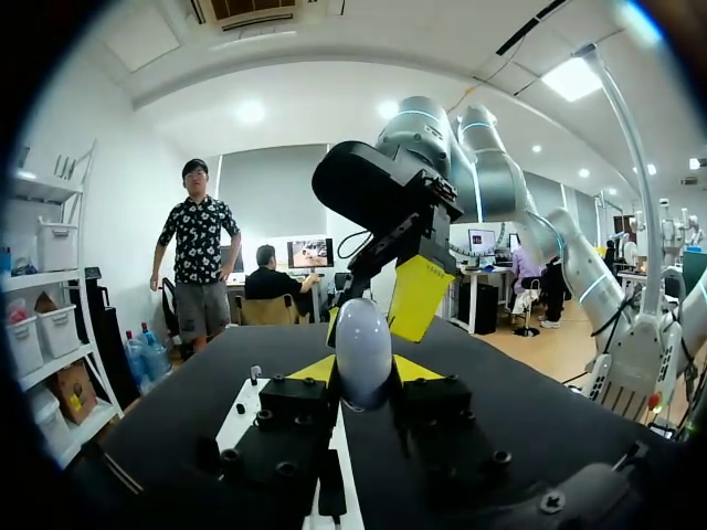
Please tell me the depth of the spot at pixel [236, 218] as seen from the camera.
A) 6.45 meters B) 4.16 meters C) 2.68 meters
C
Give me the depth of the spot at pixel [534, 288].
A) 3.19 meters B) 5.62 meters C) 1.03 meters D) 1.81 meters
D
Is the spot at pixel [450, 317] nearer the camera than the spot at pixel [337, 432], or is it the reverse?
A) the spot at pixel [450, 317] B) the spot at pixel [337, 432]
B
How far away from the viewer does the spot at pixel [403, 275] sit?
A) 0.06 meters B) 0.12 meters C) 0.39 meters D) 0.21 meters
B
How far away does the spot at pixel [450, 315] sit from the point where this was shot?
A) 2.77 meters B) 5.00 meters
A
